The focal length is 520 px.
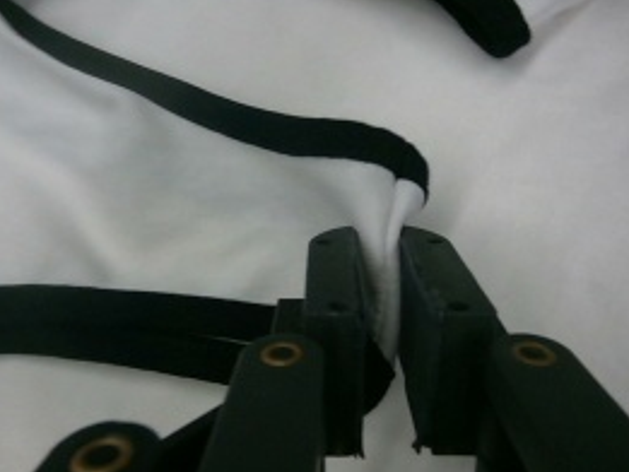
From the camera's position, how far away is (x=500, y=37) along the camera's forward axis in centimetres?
12.9

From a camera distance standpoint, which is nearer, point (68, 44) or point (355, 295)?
point (355, 295)

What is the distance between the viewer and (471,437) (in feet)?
0.248

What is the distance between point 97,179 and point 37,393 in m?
0.052

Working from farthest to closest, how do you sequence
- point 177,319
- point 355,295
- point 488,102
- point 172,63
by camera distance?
point 172,63
point 488,102
point 177,319
point 355,295

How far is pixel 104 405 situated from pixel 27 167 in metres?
0.070

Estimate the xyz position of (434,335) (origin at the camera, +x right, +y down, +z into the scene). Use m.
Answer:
(0.017, 0.014, 0.074)

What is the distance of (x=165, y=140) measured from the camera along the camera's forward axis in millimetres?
133

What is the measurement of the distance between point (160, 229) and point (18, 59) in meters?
0.082

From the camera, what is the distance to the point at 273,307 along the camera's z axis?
0.346 feet

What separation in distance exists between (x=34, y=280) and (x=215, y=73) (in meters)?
0.073

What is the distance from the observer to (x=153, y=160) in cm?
13.2

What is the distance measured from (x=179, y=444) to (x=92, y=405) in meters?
0.058

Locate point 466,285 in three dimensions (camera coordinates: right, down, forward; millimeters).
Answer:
(23, 8, 80)

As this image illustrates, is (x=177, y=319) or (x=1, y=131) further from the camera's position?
(x=1, y=131)

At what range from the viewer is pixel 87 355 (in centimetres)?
11.3

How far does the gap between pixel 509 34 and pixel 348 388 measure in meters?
0.097

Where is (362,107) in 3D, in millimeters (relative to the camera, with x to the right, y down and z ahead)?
(13, -34, 137)

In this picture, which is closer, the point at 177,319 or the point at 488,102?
the point at 177,319

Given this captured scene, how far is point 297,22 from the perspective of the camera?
149mm

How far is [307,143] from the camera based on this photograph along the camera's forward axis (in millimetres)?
120

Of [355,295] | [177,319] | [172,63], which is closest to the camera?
[355,295]

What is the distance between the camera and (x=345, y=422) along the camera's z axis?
77 millimetres
